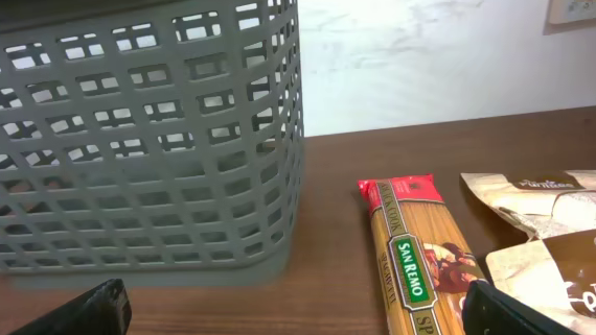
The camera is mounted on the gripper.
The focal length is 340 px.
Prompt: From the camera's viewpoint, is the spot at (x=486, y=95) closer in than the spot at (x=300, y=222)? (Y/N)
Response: N

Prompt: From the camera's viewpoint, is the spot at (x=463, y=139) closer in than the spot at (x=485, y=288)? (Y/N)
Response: N

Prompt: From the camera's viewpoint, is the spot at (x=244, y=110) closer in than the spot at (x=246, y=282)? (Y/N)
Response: Y

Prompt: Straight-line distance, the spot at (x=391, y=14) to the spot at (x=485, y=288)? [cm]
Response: roughly 51.8 cm

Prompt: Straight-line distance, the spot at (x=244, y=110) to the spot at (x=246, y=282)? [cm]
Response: Straight line: 18.1 cm.

